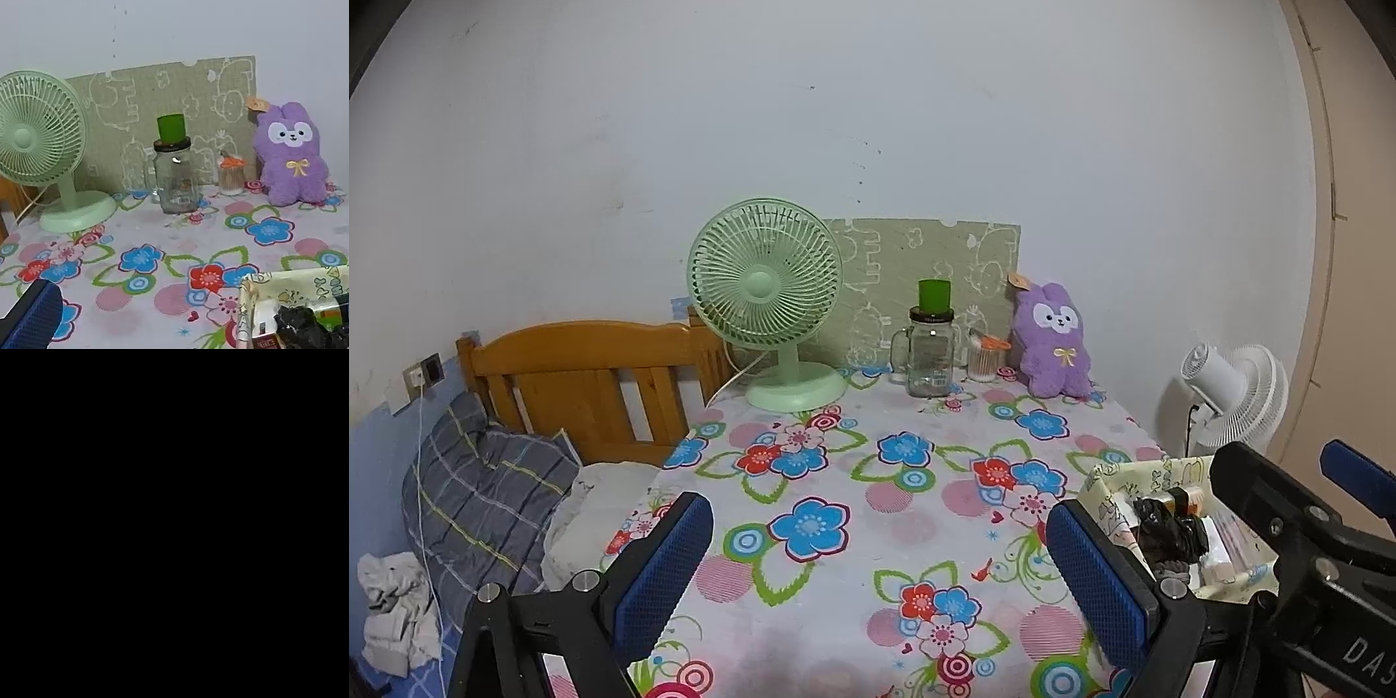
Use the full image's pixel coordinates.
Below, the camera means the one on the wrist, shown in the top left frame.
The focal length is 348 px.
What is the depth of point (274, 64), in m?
0.714
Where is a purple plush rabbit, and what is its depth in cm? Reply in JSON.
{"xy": [292, 156], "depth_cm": 65.8}
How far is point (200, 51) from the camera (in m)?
0.707
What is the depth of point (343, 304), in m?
0.294
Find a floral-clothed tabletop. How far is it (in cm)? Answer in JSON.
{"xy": [151, 283], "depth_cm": 48.2}
